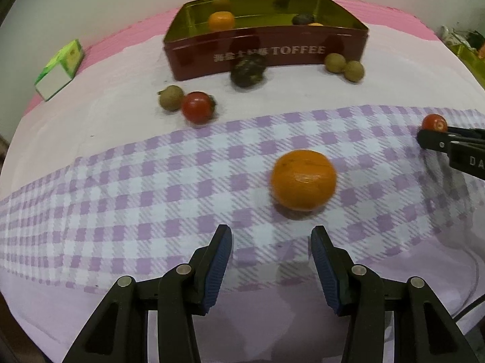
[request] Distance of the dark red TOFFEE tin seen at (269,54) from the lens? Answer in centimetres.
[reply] 19.5
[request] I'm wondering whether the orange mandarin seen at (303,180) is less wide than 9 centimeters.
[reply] yes
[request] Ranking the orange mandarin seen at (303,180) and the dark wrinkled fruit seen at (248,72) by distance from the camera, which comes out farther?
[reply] dark wrinkled fruit
